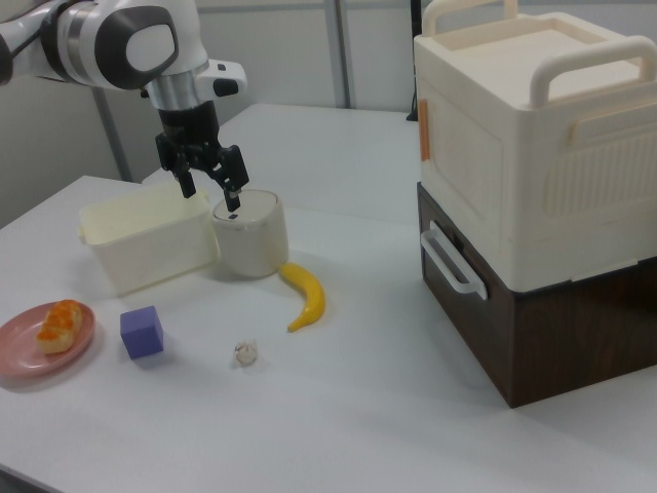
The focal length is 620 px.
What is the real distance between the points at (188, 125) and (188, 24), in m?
0.131
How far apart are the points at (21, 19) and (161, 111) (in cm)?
19.6
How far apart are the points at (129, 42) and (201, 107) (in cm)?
16.5
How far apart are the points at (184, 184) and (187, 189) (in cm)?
1.1
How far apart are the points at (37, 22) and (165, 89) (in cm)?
16.0
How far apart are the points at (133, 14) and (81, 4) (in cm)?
7.0
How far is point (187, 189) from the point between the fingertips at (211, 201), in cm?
4.6
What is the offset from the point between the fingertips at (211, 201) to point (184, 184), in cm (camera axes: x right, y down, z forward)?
-4.3, -2.7, 0.3
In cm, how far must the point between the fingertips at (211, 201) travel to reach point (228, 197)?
5.6
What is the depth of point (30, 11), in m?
0.732
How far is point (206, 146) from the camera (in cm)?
86.3
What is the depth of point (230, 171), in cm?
86.0
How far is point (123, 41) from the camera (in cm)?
68.3
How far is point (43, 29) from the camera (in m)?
0.716
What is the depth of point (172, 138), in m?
0.849
